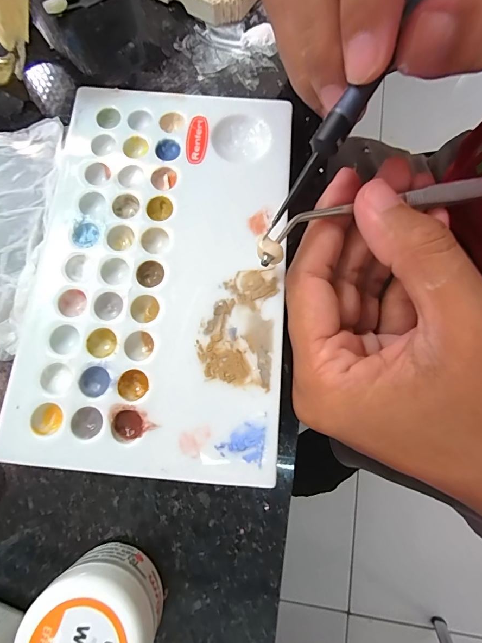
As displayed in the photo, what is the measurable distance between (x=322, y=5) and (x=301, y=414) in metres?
0.122

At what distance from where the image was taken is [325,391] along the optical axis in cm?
11.2

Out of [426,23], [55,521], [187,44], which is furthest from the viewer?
[187,44]

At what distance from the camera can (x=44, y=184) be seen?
14.9cm

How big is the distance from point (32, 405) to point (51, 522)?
4.1 cm

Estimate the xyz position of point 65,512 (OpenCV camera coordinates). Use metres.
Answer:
(-0.061, 0.066, 0.119)

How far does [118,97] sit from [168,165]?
4.1 cm

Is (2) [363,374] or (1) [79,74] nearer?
(2) [363,374]

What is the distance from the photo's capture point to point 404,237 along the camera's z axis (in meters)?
0.106

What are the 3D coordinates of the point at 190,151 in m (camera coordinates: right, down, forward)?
(-0.021, -0.071, 0.143)

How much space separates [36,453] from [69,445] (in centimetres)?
1.1

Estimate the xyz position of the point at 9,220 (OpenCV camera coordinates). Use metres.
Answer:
(-0.098, -0.043, 0.145)

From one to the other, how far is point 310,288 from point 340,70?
0.216ft

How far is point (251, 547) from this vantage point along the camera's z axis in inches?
4.62

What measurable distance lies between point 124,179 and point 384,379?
124 millimetres

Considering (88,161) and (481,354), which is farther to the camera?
(88,161)

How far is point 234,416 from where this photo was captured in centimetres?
11.7

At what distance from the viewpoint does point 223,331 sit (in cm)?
12.5

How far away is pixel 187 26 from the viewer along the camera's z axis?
0.176 m

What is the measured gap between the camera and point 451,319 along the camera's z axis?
0.334 feet

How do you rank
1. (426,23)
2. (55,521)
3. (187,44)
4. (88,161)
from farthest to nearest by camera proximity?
(187,44) → (88,161) → (55,521) → (426,23)

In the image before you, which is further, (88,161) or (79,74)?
(79,74)

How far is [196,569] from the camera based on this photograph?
0.378 feet
